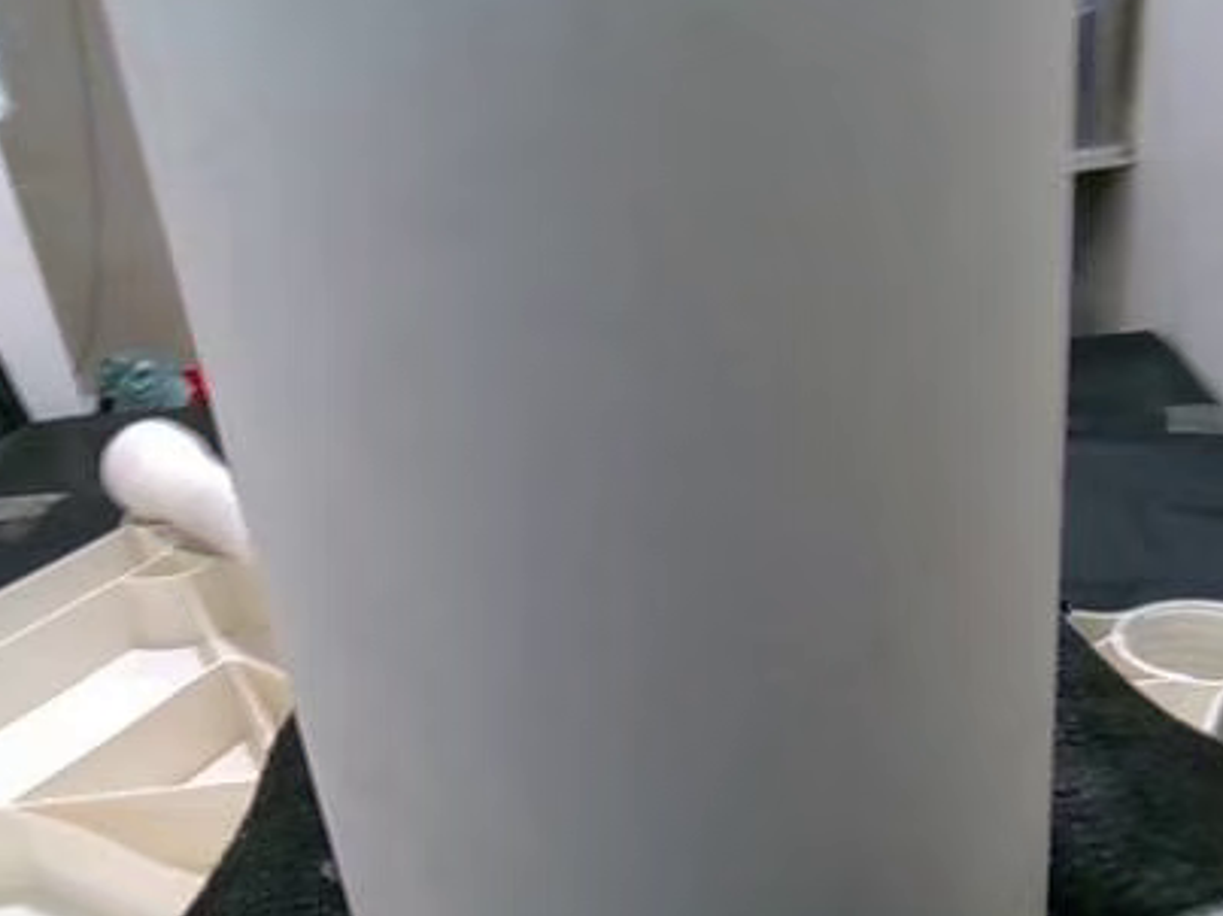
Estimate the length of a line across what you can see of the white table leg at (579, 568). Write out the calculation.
Real size: about 4.1 cm
Endpoints: (265, 568), (1057, 568)
Size in the image = 1057 - 265 = 792 px
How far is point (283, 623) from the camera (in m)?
0.06
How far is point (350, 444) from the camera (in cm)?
5.8
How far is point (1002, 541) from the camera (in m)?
0.06
